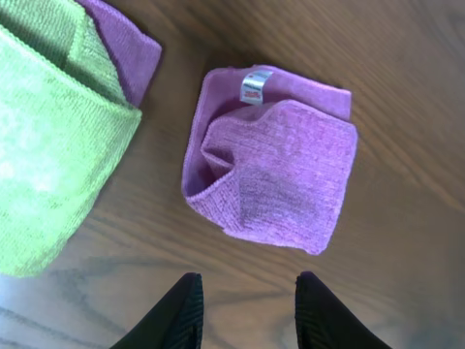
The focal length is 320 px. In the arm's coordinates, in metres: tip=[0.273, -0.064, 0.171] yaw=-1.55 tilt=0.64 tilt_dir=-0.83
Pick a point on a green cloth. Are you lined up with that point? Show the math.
Green cloth: pixel (35, 119)
Where the gripper would land if lowered vertically: (131, 206)
Gap right in the image ≈ -0.060 m
Gap up in the image ≈ 0.058 m
Image right, in the arm's axes = (cos(yaw), sin(yaw)) = (cos(-1.55), sin(-1.55)) = (0.021, -1.000)
Image up, in the arm's axes = (-sin(yaw), cos(yaw)) = (1.000, 0.021)
Move = gap right × image right + gap up × image up = -0.060 × (0.021, -1.000) + 0.058 × (1.000, 0.021) = (0.057, 0.061) m
Target = tip + move = (0.273, -0.064) + (0.057, 0.061) = (0.330, -0.003) m
Distance to move = √(0.057² + 0.061²) = 0.083 m
Lined up (within 0.02 m)? 0.083 ≥ 0.02, so no
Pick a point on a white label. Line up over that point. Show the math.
White label: pixel (255, 80)
Where the gripper would land if lowered vertically: (131, 206)
Gap right in the image ≈ 0.101 m
Gap up in the image ≈ 0.108 m
Image right, in the arm's axes = (cos(yaw), sin(yaw)) = (cos(-1.55), sin(-1.55)) = (0.021, -1.000)
Image up, in the arm's axes = (-sin(yaw), cos(yaw)) = (1.000, 0.021)
Move = gap right × image right + gap up × image up = 0.101 × (0.021, -1.000) + 0.108 × (1.000, 0.021) = (0.110, -0.099) m
Target = tip + move = (0.273, -0.064) + (0.110, -0.099) = (0.383, -0.163) m
Distance to move = √(0.110² + (-0.099)²) = 0.148 m
Lined up already (within 0.02 m)? 0.148 ≥ 0.02, so no
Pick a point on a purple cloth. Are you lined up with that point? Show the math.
Purple cloth: pixel (135, 51)
Where the gripper would land if lowered vertically: (131, 206)
Gap right in the image ≈ -0.004 m
Gap up in the image ≈ 0.110 m
Image right, in the arm's axes = (cos(yaw), sin(yaw)) = (cos(-1.55), sin(-1.55)) = (0.021, -1.000)
Image up, in the arm's axes = (-sin(yaw), cos(yaw)) = (1.000, 0.021)
Move = gap right × image right + gap up × image up = -0.004 × (0.021, -1.000) + 0.110 × (1.000, 0.021) = (0.110, 0.006) m
Target = tip + move = (0.273, -0.064) + (0.110, 0.006) = (0.383, -0.058) m
Distance to move = √(0.110² + 0.006²) = 0.110 m
Lined up (within 0.02 m)? 0.110 ≥ 0.02, so no
